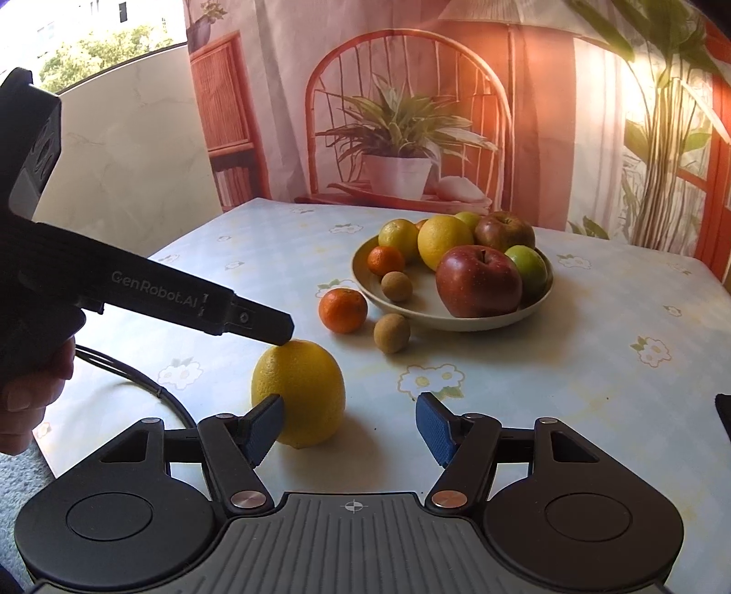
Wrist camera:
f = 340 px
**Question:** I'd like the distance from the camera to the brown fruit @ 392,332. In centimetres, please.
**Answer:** 24.4 centimetres

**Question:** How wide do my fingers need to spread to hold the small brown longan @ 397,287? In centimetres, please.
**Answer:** 2.6 centimetres

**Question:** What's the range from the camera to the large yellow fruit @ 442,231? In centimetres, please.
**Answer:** 30.0 centimetres

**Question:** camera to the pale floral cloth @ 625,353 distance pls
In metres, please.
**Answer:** 0.213 metres

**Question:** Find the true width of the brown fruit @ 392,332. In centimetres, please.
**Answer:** 2.6 centimetres

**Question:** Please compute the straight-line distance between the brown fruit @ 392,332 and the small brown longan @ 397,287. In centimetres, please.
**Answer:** 6.0 centimetres

